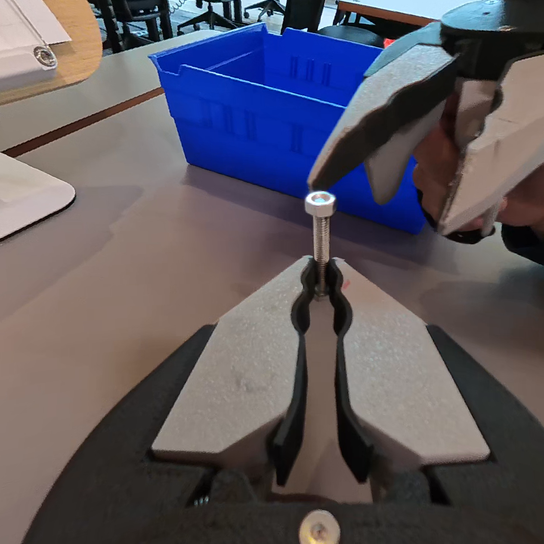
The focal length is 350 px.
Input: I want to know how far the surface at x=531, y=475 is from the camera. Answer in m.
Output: 0.052 metres
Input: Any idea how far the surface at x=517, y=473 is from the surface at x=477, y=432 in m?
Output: 0.009 metres
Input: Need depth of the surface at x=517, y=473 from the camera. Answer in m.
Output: 0.053 metres
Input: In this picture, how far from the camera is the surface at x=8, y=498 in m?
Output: 0.177 metres
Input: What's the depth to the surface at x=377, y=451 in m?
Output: 0.064 metres
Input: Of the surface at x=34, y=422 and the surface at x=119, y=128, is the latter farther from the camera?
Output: yes
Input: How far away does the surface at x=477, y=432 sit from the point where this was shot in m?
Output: 0.061 metres
